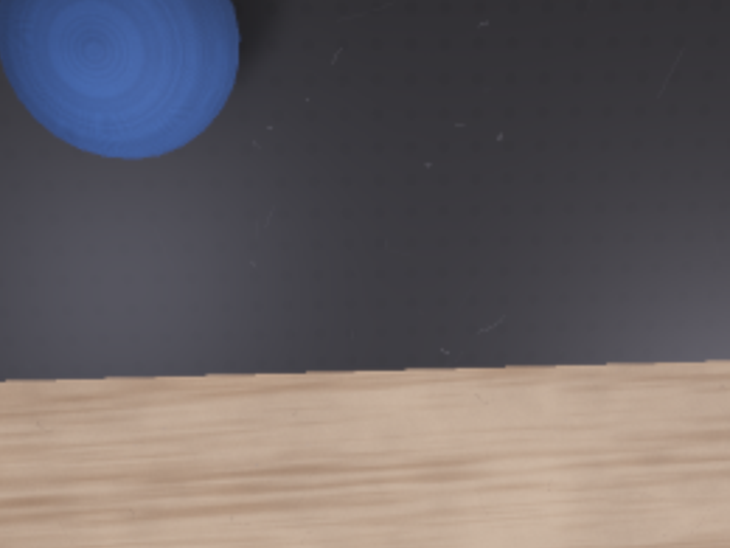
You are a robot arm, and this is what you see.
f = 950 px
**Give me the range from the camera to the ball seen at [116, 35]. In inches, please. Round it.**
approximately 10 in

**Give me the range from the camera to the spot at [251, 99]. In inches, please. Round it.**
approximately 13 in

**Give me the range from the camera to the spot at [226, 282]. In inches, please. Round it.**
approximately 13 in

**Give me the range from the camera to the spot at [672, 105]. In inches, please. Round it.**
approximately 13 in

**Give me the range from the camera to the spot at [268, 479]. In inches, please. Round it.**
approximately 14 in

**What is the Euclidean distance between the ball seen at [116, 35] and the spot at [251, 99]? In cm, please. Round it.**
approximately 8 cm

